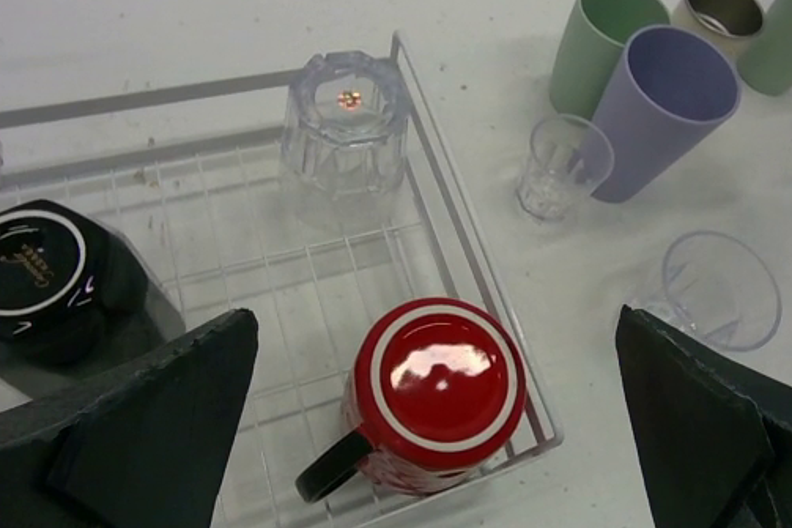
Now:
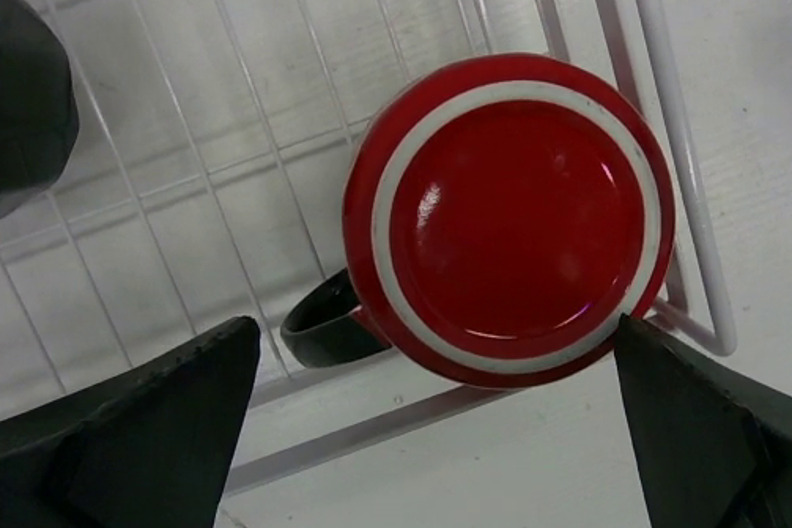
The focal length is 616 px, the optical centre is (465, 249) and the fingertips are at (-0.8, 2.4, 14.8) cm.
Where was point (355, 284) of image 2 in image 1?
[360, 408]
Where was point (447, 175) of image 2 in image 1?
[406, 351]
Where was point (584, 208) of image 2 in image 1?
[477, 367]
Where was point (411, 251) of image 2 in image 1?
[390, 388]
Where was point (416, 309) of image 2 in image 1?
[393, 417]
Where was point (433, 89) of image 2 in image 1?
[397, 310]
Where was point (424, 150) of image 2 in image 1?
[394, 338]
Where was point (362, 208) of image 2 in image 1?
[365, 366]
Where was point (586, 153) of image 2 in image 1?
[475, 341]
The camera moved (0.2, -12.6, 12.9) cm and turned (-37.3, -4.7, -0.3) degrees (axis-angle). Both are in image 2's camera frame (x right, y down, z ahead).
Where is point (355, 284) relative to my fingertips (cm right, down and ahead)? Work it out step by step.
Same point in image 1: (360, 408)
Lens distortion: small
Corrected for the turn = (360, 408) rotated by (37.3, 4.7, 0.3) degrees = (410, -10)
Shift in y = -10 - 284 = -294 px
Pixels from centre = -10 - 249 = -259 px
Depth = (focal length * move down - pixels from centre * move ahead) / shift = (616 * (-12.6) - (-259) * 12.9) / (-294) = (-7761.6 - (-3341.1)) / (-294) = -4420.5 / (-294) = 15.0 cm
Right of the camera = (x - centre x) * depth / focal length = (355 - 465) * 15.0 / 616 = -2.7 cm
Down from the camera = (y - centre y) * depth / focal length = (284 - 249) * 15.0 / 616 = 0.9 cm
Offset = (right, down, depth) - fingertips = (-2.7, 0.9, 15.0) - (-0.8, 2.4, 14.8) = (-1.9, -1.5, 0.2) cm
Would closing now pinch that exact spot? maybe
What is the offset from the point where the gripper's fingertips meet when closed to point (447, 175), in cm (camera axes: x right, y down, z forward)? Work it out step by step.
Same point in image 1: (406, 351)
Lens distortion: small
Corrected for the turn = (406, 351) rotated by (37.3, 4.7, 0.3) degrees = (455, -77)
Shift in y = -77 - 175 = -252 px
Pixels from centre = -77 - 249 = -326 px
Depth = (focal length * move down - pixels from centre * move ahead) / shift = (616 * (-12.6) - (-326) * 12.9) / (-252) = (-7761.6 - (-4205.4)) / (-252) = -3556.2 / (-252) = 14.1 cm
Right of the camera = (x - centre x) * depth / focal length = (447 - 465) * 14.1 / 616 = -0.4 cm
Down from the camera = (y - centre y) * depth / focal length = (175 - 249) * 14.1 / 616 = -1.7 cm
Offset = (right, down, depth) - fingertips = (-0.4, -1.7, 14.1) - (-0.8, 2.4, 14.8) = (0.4, -4.1, -0.7) cm
Would closing now pinch that exact spot? no
